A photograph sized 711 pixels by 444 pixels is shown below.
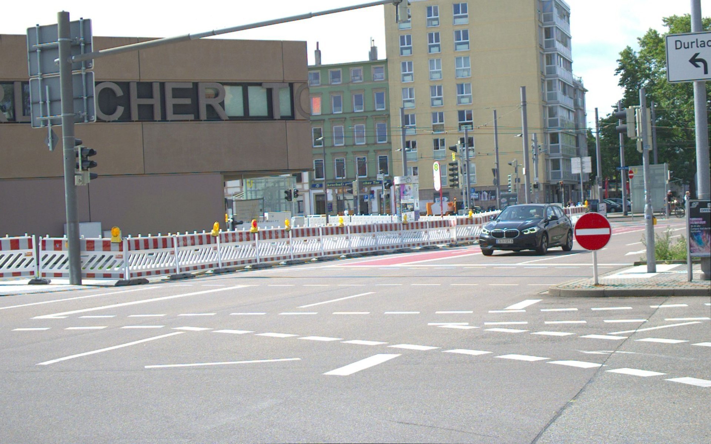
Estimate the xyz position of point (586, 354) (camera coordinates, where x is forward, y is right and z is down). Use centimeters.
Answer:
(1220, 224, 131)

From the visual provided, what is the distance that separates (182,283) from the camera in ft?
84.1

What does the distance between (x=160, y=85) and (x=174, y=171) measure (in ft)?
9.73

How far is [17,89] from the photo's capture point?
41.2 metres

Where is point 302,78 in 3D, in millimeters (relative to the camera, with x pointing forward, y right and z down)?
(45994, -1848, -5002)

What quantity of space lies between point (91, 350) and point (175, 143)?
30672 mm

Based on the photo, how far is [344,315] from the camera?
1721 centimetres

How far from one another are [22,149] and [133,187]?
394 cm

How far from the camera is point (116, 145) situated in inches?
1679

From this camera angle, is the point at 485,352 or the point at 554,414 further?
the point at 485,352

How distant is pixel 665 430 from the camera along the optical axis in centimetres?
814

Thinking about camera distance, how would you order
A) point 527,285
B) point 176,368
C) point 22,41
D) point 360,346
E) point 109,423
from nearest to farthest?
point 109,423
point 176,368
point 360,346
point 527,285
point 22,41

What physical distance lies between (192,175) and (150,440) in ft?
119

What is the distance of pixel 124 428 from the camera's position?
8.71 m

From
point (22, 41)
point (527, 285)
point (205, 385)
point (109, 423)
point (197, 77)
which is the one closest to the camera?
point (109, 423)

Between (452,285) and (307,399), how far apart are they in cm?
1302

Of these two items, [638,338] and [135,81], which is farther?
[135,81]

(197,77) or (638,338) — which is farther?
(197,77)

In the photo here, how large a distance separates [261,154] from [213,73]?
3.34 metres

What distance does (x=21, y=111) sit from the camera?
4784cm

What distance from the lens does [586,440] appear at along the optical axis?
7886mm

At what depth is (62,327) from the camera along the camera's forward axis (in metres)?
16.2

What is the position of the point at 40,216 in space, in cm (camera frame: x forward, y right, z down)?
(4145, -1023, -5)
